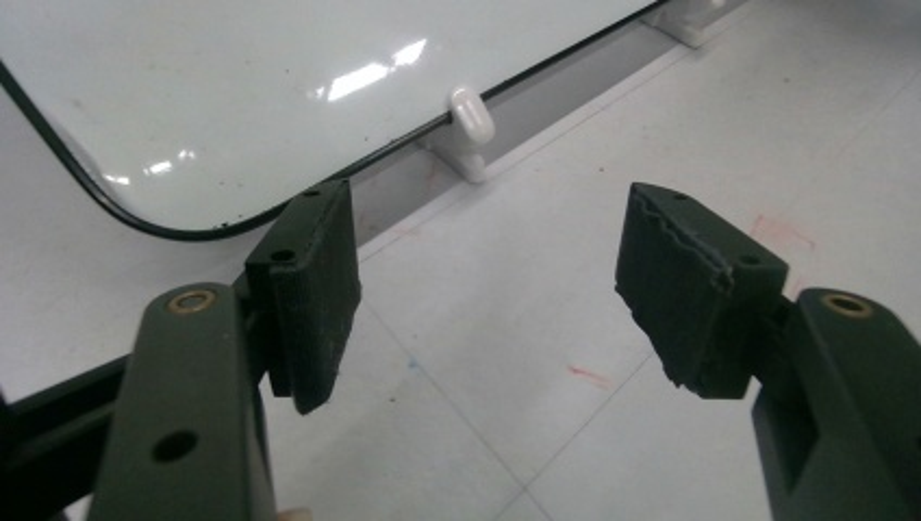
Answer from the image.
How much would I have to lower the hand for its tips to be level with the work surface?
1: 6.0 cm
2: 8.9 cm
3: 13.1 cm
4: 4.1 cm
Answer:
1
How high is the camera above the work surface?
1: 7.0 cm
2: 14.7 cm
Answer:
2
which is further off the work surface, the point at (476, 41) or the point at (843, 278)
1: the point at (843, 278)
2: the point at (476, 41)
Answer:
2
